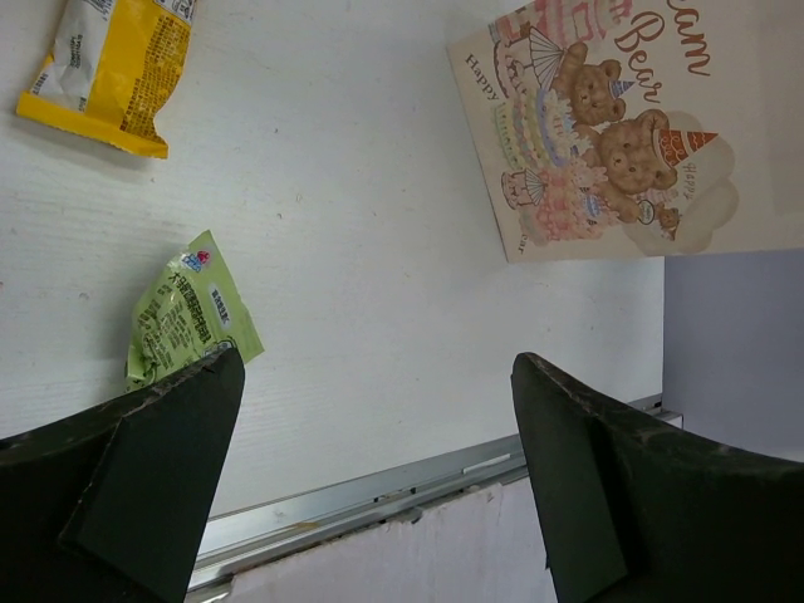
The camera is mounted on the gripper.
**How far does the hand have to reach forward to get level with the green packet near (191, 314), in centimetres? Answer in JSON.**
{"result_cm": 7.8}

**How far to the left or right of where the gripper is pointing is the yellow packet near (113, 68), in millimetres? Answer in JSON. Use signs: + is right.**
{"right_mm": -132}

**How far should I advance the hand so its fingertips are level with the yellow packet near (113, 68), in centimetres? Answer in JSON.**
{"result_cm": 15.8}

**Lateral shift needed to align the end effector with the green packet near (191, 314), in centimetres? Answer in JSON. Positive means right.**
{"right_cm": -10.1}

